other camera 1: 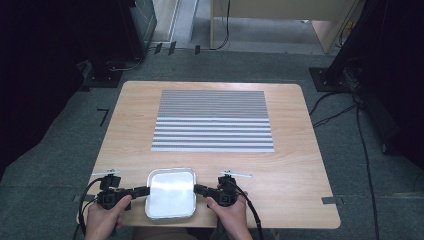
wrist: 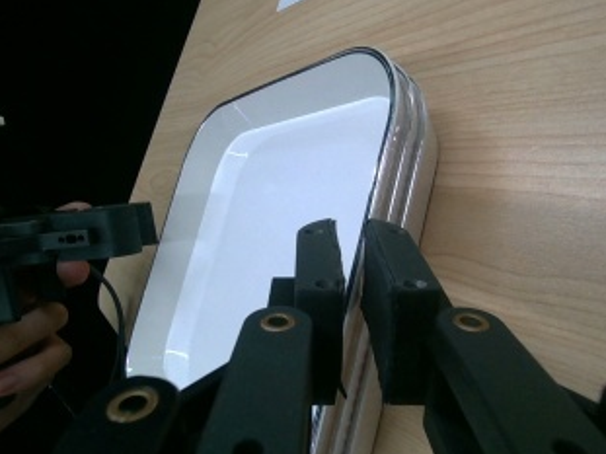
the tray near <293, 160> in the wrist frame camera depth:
194 millimeters
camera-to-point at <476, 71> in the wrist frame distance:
136 millimeters
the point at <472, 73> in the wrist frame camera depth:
138 millimeters
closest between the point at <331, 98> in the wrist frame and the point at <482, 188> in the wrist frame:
the point at <482, 188> in the wrist frame
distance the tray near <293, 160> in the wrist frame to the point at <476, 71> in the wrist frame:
86 millimeters
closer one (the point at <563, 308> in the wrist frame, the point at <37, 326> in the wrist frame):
the point at <563, 308> in the wrist frame
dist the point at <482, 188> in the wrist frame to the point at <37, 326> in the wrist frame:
239 millimeters
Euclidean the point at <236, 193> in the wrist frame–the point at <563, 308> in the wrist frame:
165 millimeters
